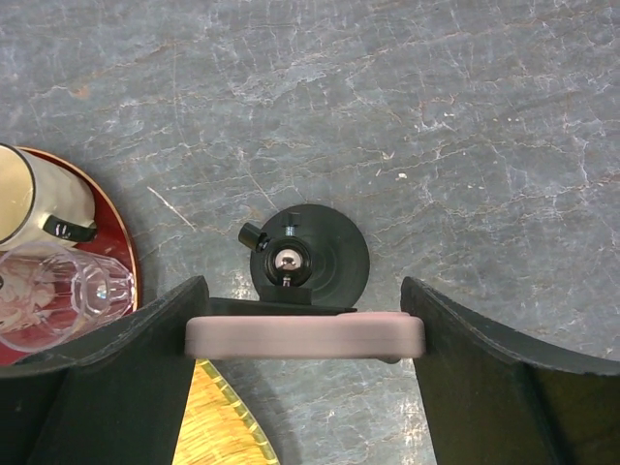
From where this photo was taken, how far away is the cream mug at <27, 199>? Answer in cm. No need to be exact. 30
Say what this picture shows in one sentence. A gripper is positioned over a black stand with a round base on a grey, marble-like surface, with a red tray of drinkware to the left.
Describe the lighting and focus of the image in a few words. Evenly lit and mostly sharp.
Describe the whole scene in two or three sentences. A grey surface with pale veins is seen from above, with a black round-based stand near the middle and a pinkish bar between the dark gripper fingers. On the left, a red tray holds a cream mug and a clear glass lying on its side. Part of a yellow item with a patterned edge shows at the bottom.
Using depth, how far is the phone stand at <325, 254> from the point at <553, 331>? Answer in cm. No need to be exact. 22
